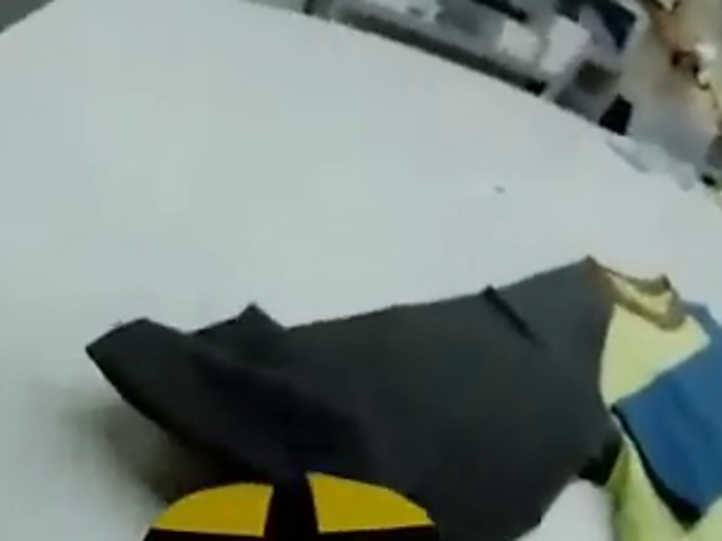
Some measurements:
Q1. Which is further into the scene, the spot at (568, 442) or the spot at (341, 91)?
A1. the spot at (341, 91)

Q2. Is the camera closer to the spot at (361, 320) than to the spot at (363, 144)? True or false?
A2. true

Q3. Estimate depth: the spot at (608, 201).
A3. around 0.588m

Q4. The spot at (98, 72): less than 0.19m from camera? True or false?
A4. false

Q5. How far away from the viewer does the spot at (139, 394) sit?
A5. around 0.123m

